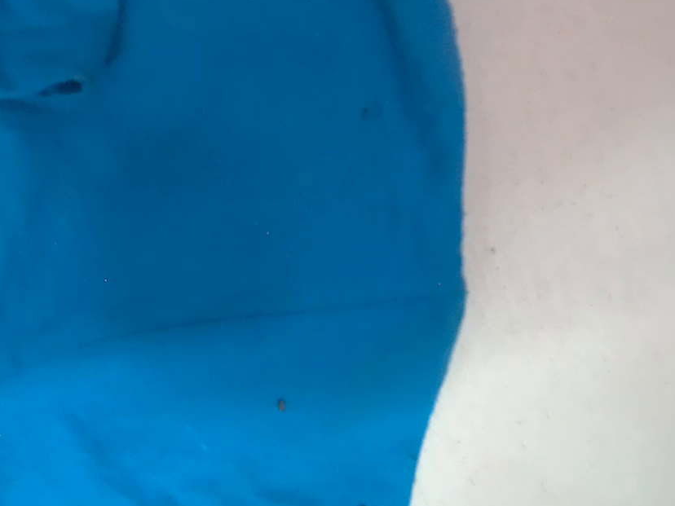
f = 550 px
Input: How much larger is the depth of the spot at pixel column 349, row 414 than that of the spot at pixel column 36, row 300 (centimeters)? Tell me briefly.
Output: 2.7 cm.
Input: Estimate the camera's range to the spot at pixel column 596, row 98. (Unit: centimeters) Tell me briefly.
Output: 15.8 cm, roughly.
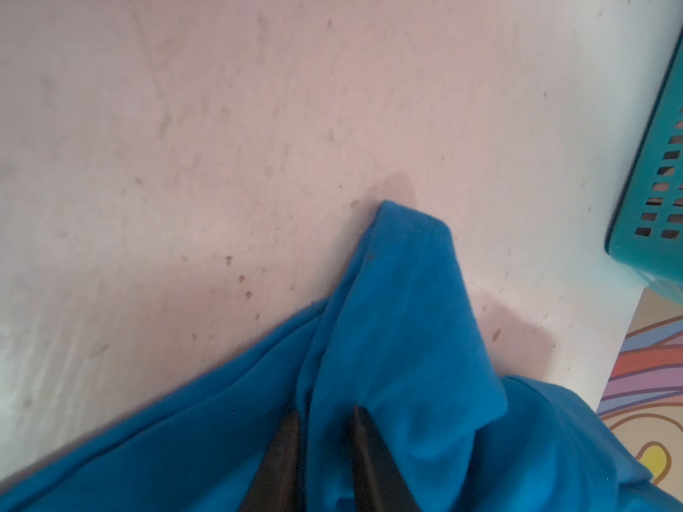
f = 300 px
Input: Estimate the camera's range to the spot at pixel column 411, row 266. (Unit: centimeters) Tell me briefly.
Output: 9.9 cm, roughly.
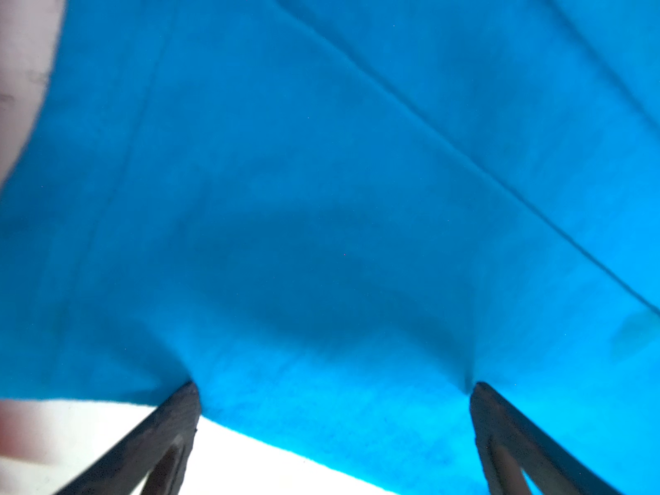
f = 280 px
Input: Estimate the camera's range to the spot at pixel column 590, row 338. (Unit: centimeters) Tell me briefly.
Output: 10.2 cm, roughly.
